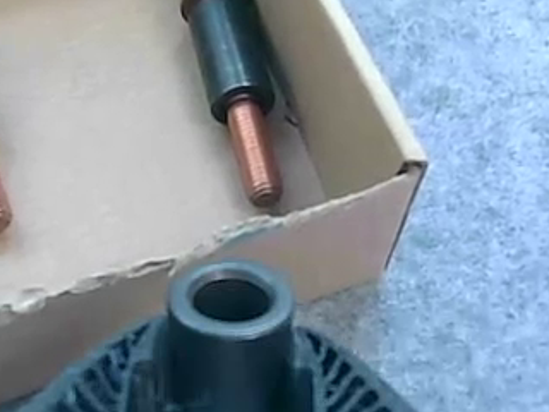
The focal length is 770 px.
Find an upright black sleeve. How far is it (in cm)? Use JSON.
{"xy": [223, 376], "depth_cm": 11.3}
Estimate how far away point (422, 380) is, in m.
0.18
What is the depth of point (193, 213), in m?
0.20
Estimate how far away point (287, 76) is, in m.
0.21
